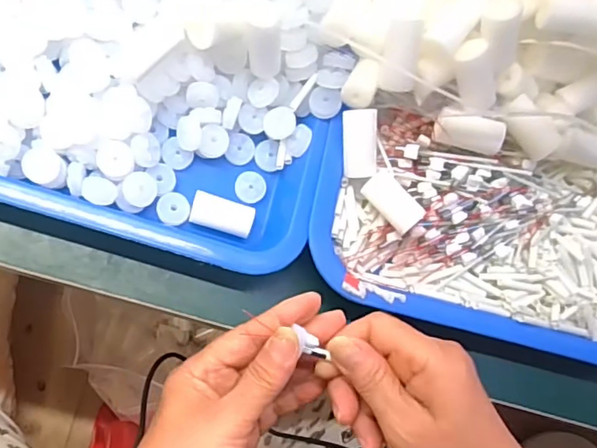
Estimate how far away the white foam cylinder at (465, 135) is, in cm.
33.6
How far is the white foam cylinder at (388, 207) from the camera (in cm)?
34.6
